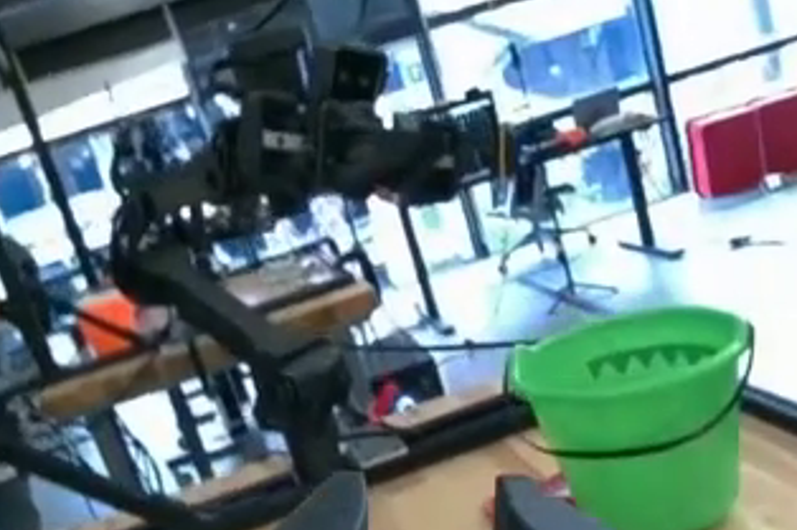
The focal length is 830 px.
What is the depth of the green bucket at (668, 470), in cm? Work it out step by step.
Real size ≈ 12.7 cm
Edges: (539, 424), (737, 424)
Apparent size = 737 - 539 = 198 px
Distance from the camera = focal length · real size / apparent size = 830 · 12.7 / 198 = 53.2 cm
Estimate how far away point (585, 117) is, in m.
4.77
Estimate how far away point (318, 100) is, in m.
0.62
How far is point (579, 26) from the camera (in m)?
4.70
